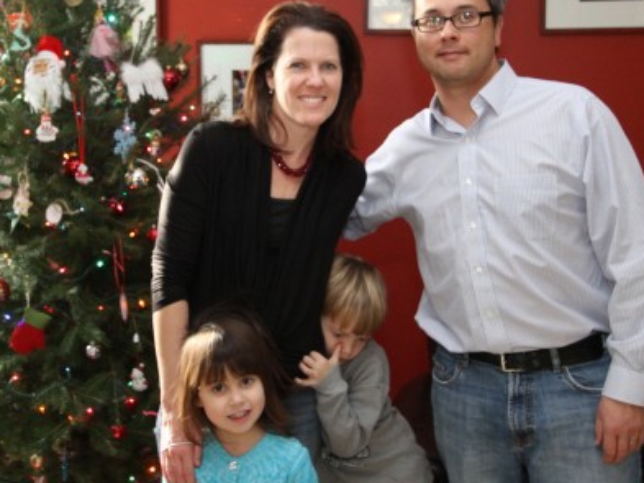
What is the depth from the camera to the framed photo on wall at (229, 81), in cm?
338.9
